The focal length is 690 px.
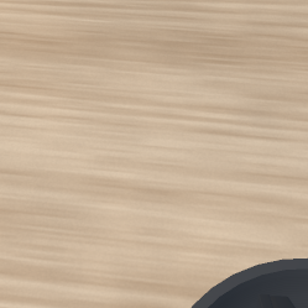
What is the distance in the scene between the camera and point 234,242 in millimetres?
213

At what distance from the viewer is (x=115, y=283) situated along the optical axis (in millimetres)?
205

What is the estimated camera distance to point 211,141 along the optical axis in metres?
0.235

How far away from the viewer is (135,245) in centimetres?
21.2

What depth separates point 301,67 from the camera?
0.254 m

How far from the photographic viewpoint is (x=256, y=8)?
0.891ft

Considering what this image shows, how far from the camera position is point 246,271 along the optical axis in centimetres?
18.3

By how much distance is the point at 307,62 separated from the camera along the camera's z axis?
0.256m
